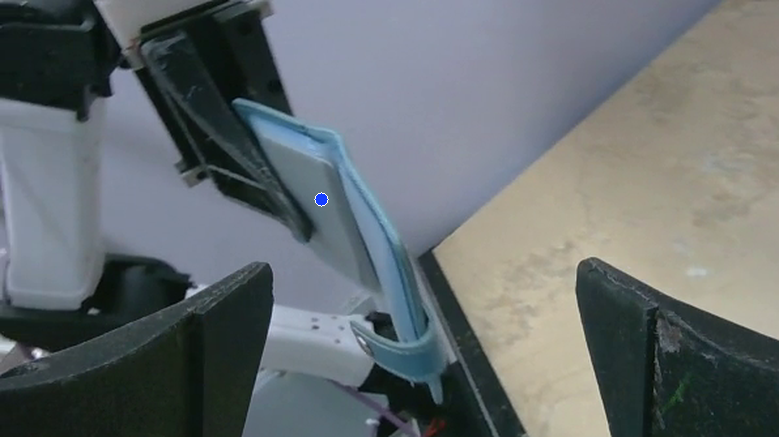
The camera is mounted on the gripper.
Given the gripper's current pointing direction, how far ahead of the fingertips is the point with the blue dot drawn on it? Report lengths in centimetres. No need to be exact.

8

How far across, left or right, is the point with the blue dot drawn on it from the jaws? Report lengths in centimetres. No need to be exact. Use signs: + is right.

-5

